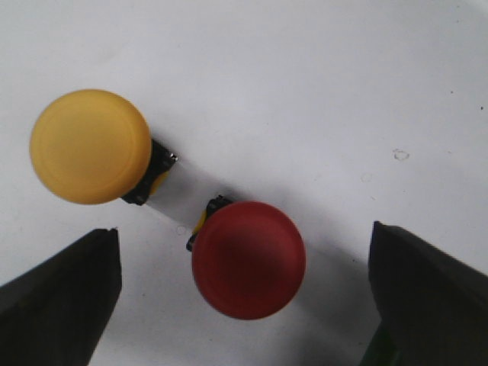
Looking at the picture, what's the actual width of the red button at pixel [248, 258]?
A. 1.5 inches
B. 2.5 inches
A. 1.5 inches

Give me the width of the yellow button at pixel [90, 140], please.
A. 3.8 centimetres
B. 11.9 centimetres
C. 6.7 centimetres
A. 3.8 centimetres

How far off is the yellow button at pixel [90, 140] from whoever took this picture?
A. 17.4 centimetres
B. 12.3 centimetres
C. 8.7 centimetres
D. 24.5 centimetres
B. 12.3 centimetres

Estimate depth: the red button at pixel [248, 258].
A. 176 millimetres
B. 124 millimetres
B. 124 millimetres

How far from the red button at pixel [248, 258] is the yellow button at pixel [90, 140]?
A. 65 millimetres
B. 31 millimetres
A. 65 millimetres

